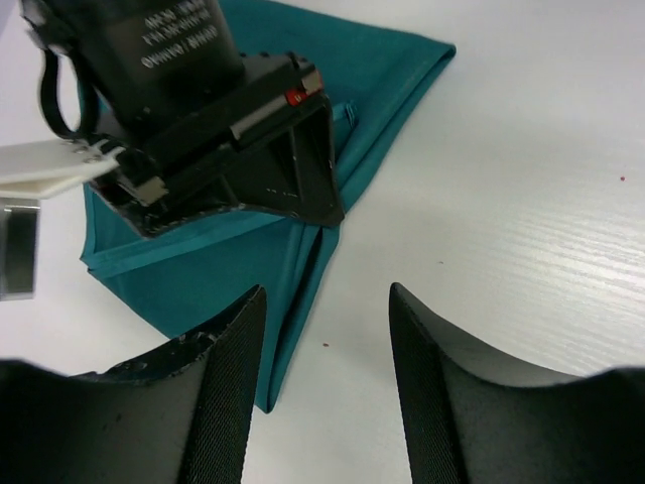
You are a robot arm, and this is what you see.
Pixel (393, 38) appears at a camera distance of 25.5 cm.
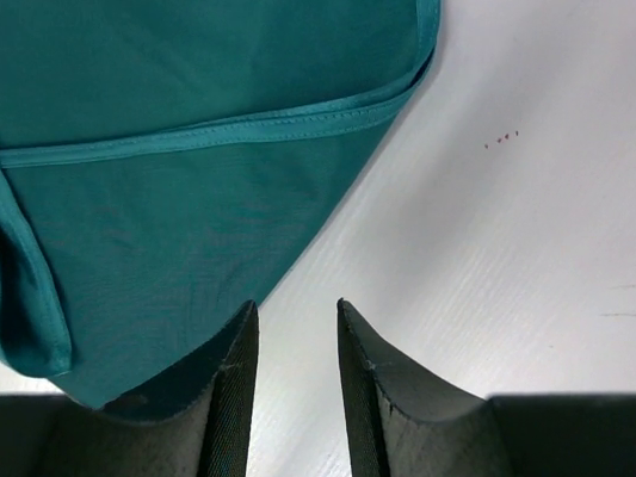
Pixel (260, 31) appears at a camera distance of 17.7 cm.
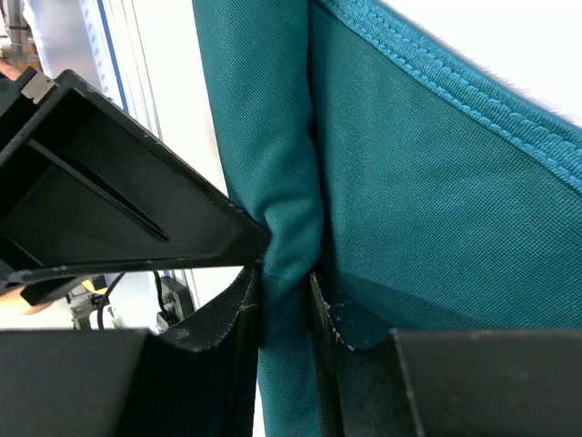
Pixel (328, 67) appears at a camera distance of 11.4 cm.
